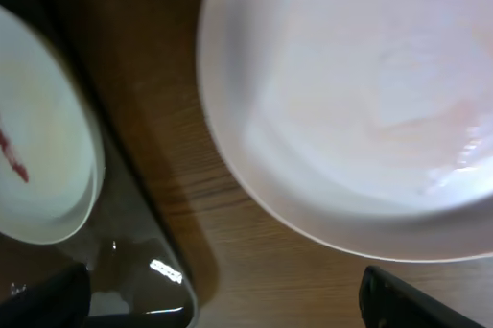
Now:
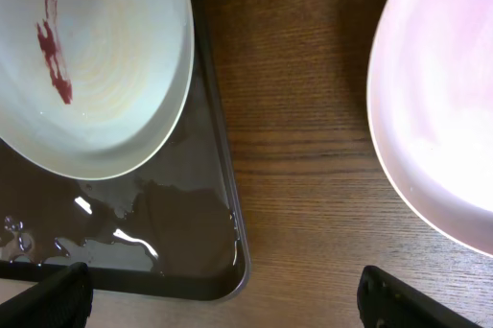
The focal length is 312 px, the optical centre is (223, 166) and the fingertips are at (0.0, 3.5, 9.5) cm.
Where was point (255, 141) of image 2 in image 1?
[171, 186]
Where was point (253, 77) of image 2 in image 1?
[151, 135]
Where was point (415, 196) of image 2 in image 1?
[297, 214]
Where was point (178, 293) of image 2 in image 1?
out of view
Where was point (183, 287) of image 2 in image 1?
[157, 323]
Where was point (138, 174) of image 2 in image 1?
[94, 231]
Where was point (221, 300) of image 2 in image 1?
out of view
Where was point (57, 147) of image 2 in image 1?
[27, 219]
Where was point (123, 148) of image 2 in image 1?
[74, 211]
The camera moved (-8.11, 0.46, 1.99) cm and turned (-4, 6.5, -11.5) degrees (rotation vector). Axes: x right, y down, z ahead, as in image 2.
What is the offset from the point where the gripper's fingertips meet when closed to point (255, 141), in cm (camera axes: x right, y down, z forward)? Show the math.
Match in image 1: (171, 186)
Lens distortion: small
Corrected for the turn = (171, 186) rotated by (4, -6.5, 11.5) degrees = (133, 150)
Shift in x = 133 − 255 = -122 px
Pixels from centre = 133 − 223 = -90 px
Depth = (focal length × move right − pixels from centre × move ahead) / shift = (312 × (-8.11) − (-90) × 1.99) / (-122) = (-2530.32 − (-179.1)) / (-122) = -2351.22 / (-122) = 19.3 cm
Right of the camera = (x − centre x) × depth / focal length = (255 − 223) × 19.3 / 312 = 2.0 cm
Down from the camera = (y − centre y) × depth / focal length = (141 − 166) × 19.3 / 312 = -1.5 cm
From the fingertips = (right, down, depth) − fingertips = (2.0, -1.5, 19.3) − (0.0, 3.5, 9.5) = (2.0, -5.0, 9.8) cm
Between the fingers? no
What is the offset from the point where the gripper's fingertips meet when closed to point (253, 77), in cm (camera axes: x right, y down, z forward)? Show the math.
Match in image 1: (151, 135)
Lens distortion: small
Corrected for the turn = (151, 135) rotated by (4, -6.5, 11.5) degrees = (122, 94)
Shift in x = 122 − 253 = -131 px
Pixels from centre = 122 − 223 = -101 px
Depth = (focal length × move right − pixels from centre × move ahead) / shift = (312 × (-8.11) − (-101) × 1.99) / (-131) = (-2530.32 − (-200.99)) / (-131) = -2329.33 / (-131) = 17.8 cm
Right of the camera = (x − centre x) × depth / focal length = (253 − 223) × 17.8 / 312 = 1.7 cm
Down from the camera = (y − centre y) × depth / focal length = (77 − 166) × 17.8 / 312 = -5.1 cm
From the fingertips = (right, down, depth) − fingertips = (1.7, -5.1, 17.8) − (0.0, 3.5, 9.5) = (1.7, -8.6, 8.3) cm
Between the fingers? no
